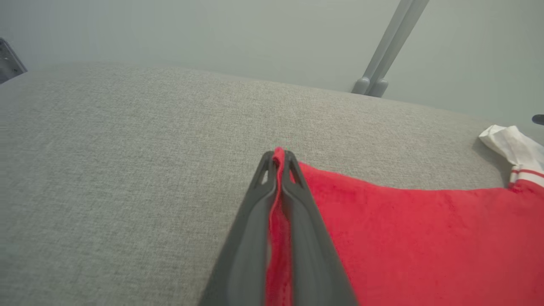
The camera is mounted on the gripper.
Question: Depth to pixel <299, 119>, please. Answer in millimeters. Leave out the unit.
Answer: 210

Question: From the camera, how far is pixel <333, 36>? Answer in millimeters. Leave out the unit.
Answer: 491

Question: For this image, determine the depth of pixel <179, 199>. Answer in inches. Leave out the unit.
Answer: 5.3

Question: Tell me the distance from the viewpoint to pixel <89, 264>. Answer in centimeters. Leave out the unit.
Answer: 10.5

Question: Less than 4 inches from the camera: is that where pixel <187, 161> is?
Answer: no

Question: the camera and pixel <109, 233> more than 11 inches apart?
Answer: no

